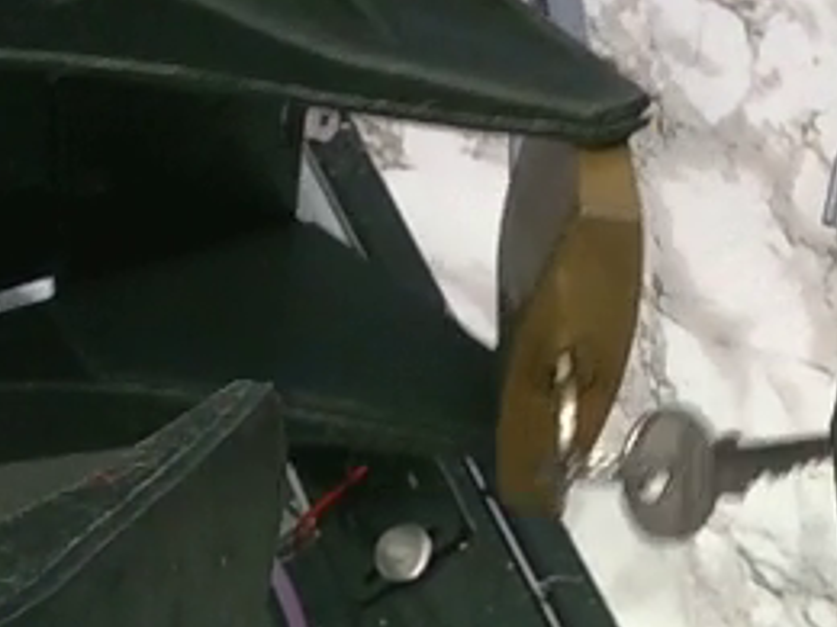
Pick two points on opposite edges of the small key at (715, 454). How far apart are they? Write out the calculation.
Physical span ≈ 4.9 cm
Endpoints: (688, 408), (738, 494)
Span in the image = √((738 − 688)² + (494 − 408)²) = 99 px
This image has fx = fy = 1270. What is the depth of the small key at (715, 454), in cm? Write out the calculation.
Distance from the camera = focal length × physical span ÷ span in the image = 1270 × 4.9 ÷ 99 = 62.9 cm
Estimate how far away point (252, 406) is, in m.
0.134
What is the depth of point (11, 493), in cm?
73.8
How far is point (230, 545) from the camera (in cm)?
12.5
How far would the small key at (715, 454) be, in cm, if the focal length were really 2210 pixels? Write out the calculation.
Distance from the camera = focal length × physical span ÷ span in the image = 2210 × 4.9 ÷ 99 = 109.4 cm
